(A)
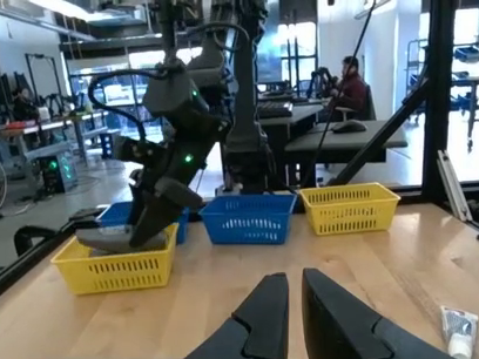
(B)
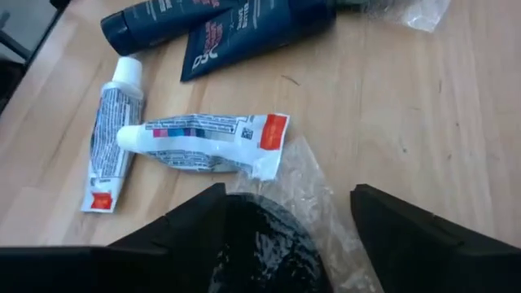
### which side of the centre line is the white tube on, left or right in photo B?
left

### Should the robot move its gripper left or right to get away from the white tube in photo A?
left

